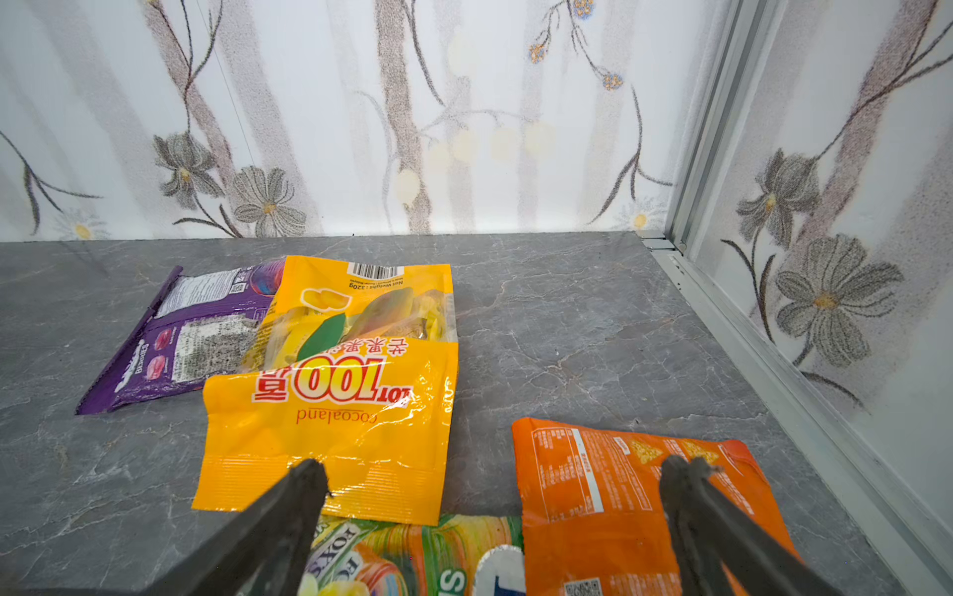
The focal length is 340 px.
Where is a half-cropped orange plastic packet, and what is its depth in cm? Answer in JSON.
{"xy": [345, 400], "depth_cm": 18.8}
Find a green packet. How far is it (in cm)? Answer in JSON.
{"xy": [458, 557], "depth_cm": 15.8}
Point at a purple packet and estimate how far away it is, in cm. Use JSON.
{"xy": [190, 340], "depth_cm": 26.9}
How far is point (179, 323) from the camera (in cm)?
27.9
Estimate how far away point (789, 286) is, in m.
0.337
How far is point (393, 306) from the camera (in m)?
0.246
